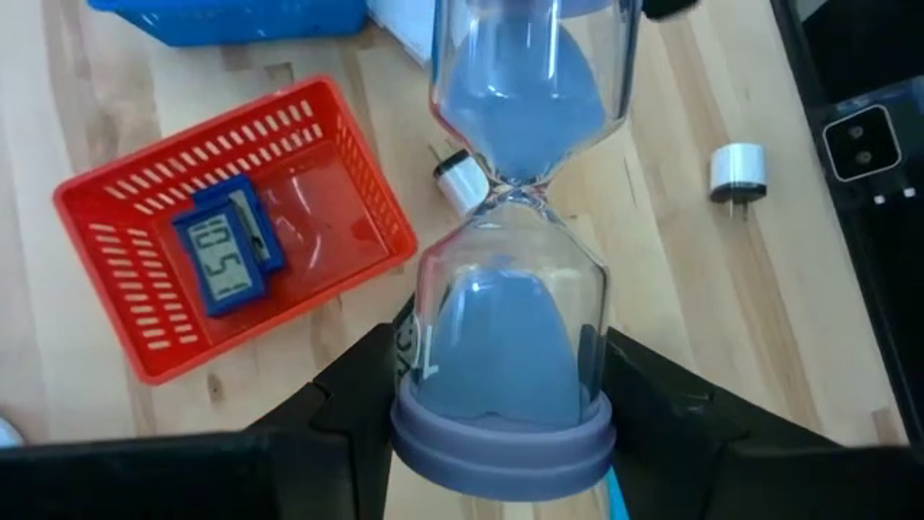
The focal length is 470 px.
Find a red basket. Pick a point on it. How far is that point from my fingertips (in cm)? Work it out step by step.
Where the fingertips would meet: at (509, 346), depth: about 11.0 cm
Red basket: at (123, 309), depth: about 22.9 cm
Ahead = object depth - fingertip depth = 22.9 - 11.0 = 11.9 cm
Right of the fingertips: about -18.0 cm
Down from the fingertips: about 0.3 cm
Straight-line distance = sqrt(ahead^2 + right^2 + down^2) = sqrt(11.9^2 + (-18.0)^2 + 0.3^2) = 21.6 cm
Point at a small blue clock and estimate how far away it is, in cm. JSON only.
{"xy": [224, 263], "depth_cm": 26.0}
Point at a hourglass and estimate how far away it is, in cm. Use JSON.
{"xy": [508, 291], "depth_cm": 7.6}
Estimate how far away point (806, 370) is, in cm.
32.4
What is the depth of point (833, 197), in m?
0.342
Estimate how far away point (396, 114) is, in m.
0.312
